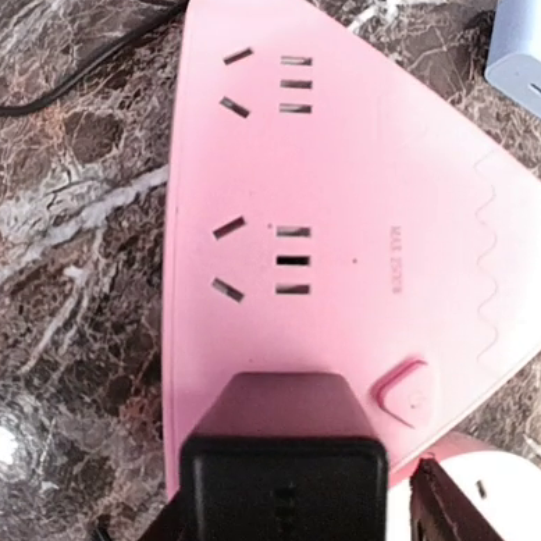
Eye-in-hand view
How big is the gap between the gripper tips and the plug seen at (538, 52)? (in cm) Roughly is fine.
About 16cm

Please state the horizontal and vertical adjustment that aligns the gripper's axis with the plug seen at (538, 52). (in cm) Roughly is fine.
Right 8cm, then up 9cm

